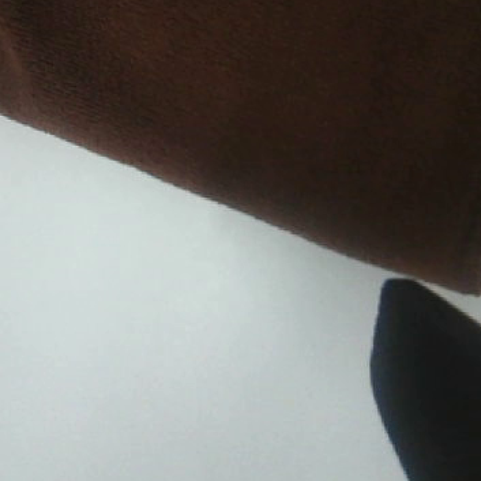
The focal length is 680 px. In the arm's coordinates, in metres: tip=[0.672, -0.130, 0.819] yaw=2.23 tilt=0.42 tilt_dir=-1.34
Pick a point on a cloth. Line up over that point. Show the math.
Cloth: at (205, 33)
Spot straight below the gripper: (257, 224)
Gap right in the picture ~ -0.016 m
Gap up in the picture ~ 0.051 m
Picture right, in the arm's axes = (cos(yaw), sin(yaw)) = (cos(2.23), sin(2.23)) = (-0.612, 0.790)
Picture up, in the arm's axes = (-sin(yaw), cos(yaw)) = (-0.790, -0.612)
Move = gap right * picture right + gap up * picture up = -0.016 * (-0.612, 0.790) + 0.051 * (-0.790, -0.612) = (-0.030, -0.044) m
New position = tip + move = (0.672, -0.130) + (-0.030, -0.044) = (0.642, -0.174) m
Distance to move = sqrt((-0.030)**2 + (-0.044)**2) = 0.053 m
Lined up to begin with (within 0.02 m)? 0.053 >= 0.02, so no
